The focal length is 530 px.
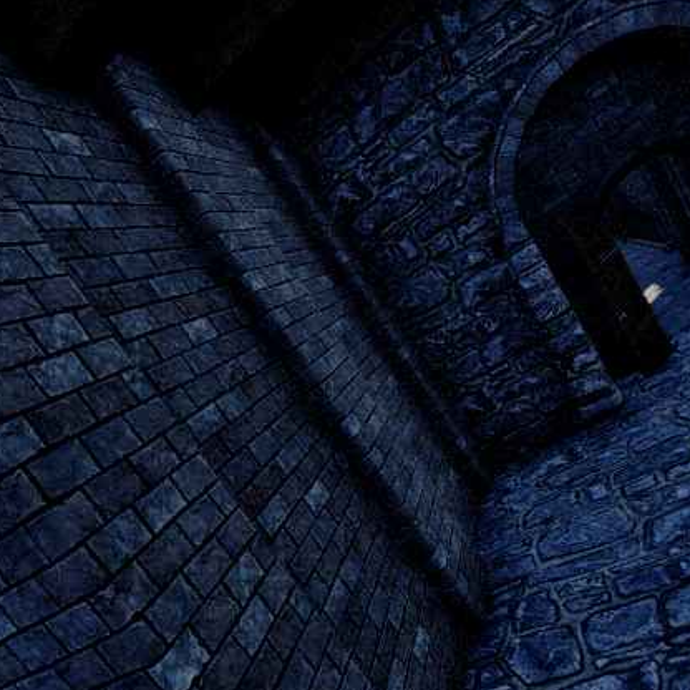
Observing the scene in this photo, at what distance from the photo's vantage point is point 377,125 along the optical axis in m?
7.31

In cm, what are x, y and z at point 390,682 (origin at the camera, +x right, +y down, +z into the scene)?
(32, 235, 342)

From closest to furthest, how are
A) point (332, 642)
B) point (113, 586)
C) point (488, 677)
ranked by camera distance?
1. point (113, 586)
2. point (332, 642)
3. point (488, 677)

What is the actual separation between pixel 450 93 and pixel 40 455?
6.52m

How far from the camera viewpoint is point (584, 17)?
21.2 feet

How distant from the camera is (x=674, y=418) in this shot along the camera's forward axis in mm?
6199

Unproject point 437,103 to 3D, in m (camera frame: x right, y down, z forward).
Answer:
(1.17, -2.98, 7.06)

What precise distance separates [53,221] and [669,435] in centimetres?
631

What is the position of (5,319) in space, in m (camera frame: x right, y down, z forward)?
(-1.46, -0.10, 2.38)

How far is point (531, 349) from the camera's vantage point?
735 cm

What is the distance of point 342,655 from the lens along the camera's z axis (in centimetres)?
288

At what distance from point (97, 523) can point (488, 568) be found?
15.1 ft

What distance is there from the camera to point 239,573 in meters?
2.62

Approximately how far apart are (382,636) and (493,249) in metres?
5.21

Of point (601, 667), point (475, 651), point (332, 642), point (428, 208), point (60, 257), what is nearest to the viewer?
point (332, 642)

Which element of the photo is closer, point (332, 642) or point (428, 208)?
point (332, 642)

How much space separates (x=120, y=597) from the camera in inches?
80.3

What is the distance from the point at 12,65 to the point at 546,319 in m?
5.98

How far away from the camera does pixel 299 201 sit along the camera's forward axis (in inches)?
280

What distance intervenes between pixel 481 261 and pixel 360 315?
181 centimetres

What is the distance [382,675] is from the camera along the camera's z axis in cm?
339

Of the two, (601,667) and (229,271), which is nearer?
(601,667)

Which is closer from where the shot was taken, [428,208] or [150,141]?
[150,141]
